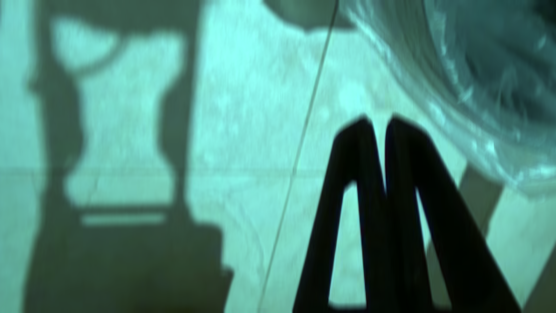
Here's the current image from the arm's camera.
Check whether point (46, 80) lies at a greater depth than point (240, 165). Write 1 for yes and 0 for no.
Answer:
0
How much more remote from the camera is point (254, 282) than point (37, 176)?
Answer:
roughly 148 mm
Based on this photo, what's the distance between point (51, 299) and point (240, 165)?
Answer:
roughly 220 mm
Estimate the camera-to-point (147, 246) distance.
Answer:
roughly 572 mm
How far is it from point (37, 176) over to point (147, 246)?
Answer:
roughly 126 mm
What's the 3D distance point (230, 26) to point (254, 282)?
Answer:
roughly 296 mm
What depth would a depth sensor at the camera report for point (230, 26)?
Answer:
roughly 499 mm
